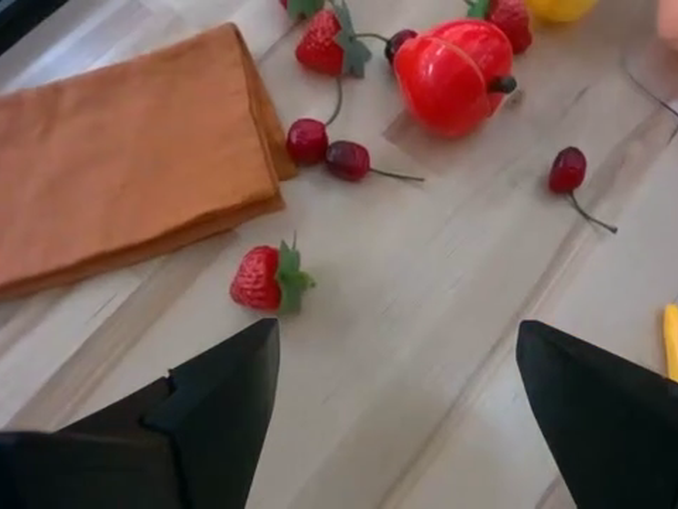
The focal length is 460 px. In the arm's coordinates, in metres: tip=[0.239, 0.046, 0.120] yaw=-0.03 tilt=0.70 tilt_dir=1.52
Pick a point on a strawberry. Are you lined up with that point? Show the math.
Strawberry: pixel (267, 277)
Spot straight below the gripper: (376, 384)
Offset right in the picture: about -0.051 m
Offset up in the picture: about 0.045 m
Picture right, in the arm's axes = (cos(yaw), sin(yaw)) = (cos(-0.03), sin(-0.03)) = (1.000, -0.030)
Picture up, in the arm's axes = (-sin(yaw), cos(yaw)) = (0.030, 1.000)
Move = offset right * picture right + offset up * picture up = -0.051 * (1.000, -0.030) + 0.045 * (0.030, 1.000) = (-0.050, 0.047) m
Target = tip + move = (0.239, 0.046) + (-0.050, 0.047) = (0.189, 0.093) m
Distance to move = sqrt((-0.050)^2 + 0.047^2) = 0.069 m
Lined up (within 0.02 m)? 0.069 >= 0.02, so no
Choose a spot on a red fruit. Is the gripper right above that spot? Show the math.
Red fruit: pixel (458, 71)
Spot straight below the gripper: (376, 384)
Offset right in the picture: about 0.039 m
Offset up in the picture: about 0.141 m
Picture right, in the arm's axes = (cos(yaw), sin(yaw)) = (cos(-0.03), sin(-0.03)) = (1.000, -0.030)
Picture up, in the arm's axes = (-sin(yaw), cos(yaw)) = (0.030, 1.000)
Move = offset right * picture right + offset up * picture up = 0.039 * (1.000, -0.030) + 0.141 * (0.030, 1.000) = (0.043, 0.140) m
Target = tip + move = (0.239, 0.046) + (0.043, 0.140) = (0.282, 0.186) m
Distance to move = sqrt(0.043^2 + 0.140^2) = 0.146 m
Lined up (within 0.02 m)? 0.146 >= 0.02, so no
